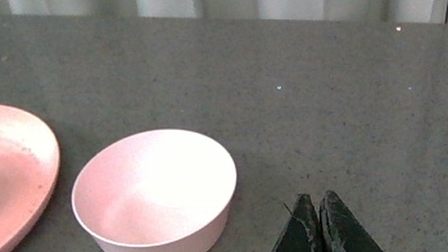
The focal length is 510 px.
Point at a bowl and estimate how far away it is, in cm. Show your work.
Location: (152, 196)
Edge pixels: (104, 251), (214, 141)
Apparent size = √((214 − 104)² + (251 − 141)²) = 156 px
True size ≈ 12.3 cm
Depth = focal length × true size / apparent size = 510 × 12.3 / 156 = 40.2 cm
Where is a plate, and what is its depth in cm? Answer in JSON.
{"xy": [7, 147], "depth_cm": 48.3}
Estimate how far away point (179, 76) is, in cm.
60.4
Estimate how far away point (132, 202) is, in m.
0.425
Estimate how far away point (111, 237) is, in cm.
39.1
